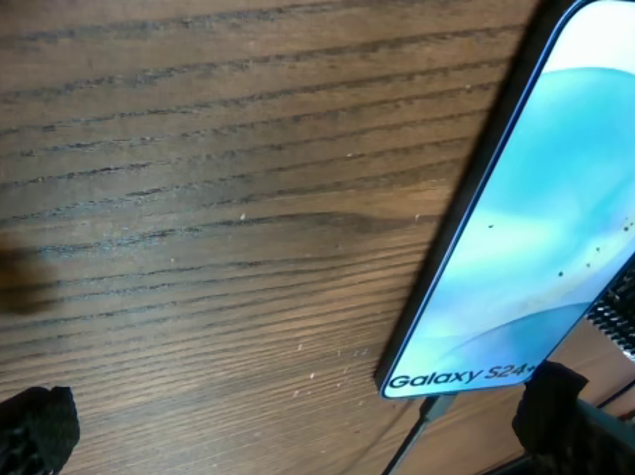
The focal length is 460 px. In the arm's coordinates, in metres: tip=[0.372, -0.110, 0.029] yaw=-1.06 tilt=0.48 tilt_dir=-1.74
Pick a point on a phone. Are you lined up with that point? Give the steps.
Phone: at (606, 134)
Spot straight below the gripper: (225, 286)
Error right in the picture ~ 0.106 m
Error up in the picture ~ 0.031 m
Picture right, in the arm's axes = (cos(yaw), sin(yaw)) = (cos(-1.06), sin(-1.06)) = (0.489, -0.872)
Picture up, in the arm's axes = (-sin(yaw), cos(yaw)) = (0.872, 0.489)
Move = error right * picture right + error up * picture up = 0.106 * (0.489, -0.872) + 0.031 * (0.872, 0.489) = (0.079, -0.077) m
Target = tip + move = (0.372, -0.110) + (0.079, -0.077) = (0.451, -0.187) m
Distance to move = sqrt(0.079**2 + (-0.077)**2) = 0.110 m
Lined up (within 0.02 m)? 0.110 >= 0.02, so no
